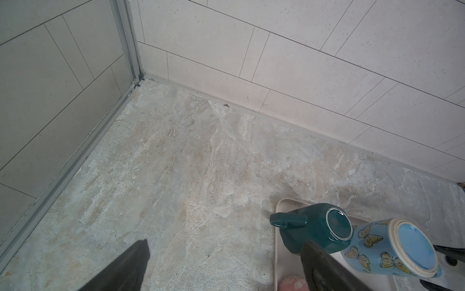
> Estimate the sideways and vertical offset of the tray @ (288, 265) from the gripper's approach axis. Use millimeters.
129 mm right, 239 mm down
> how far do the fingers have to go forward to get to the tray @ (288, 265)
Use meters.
~0.133 m
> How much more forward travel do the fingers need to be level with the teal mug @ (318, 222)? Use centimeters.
~12.5 cm
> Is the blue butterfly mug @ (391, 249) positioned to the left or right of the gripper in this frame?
Right
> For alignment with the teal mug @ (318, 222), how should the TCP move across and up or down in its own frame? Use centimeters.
15.5 cm right, 12.2 cm down
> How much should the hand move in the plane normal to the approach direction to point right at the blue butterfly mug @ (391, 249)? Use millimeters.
274 mm right, 158 mm down
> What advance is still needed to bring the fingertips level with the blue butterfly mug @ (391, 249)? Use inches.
~4.2 in
